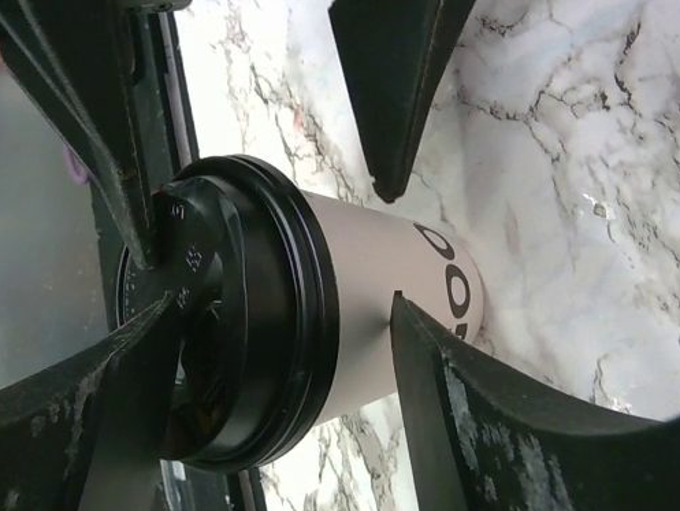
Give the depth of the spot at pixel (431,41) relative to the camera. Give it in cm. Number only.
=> 15.9
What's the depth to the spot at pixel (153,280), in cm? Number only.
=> 15.3
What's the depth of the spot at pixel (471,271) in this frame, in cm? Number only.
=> 21.0
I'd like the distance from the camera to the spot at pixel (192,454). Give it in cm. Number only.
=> 13.0
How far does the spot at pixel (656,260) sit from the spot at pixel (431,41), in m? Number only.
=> 0.100
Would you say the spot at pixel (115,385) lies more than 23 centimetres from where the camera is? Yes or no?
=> no
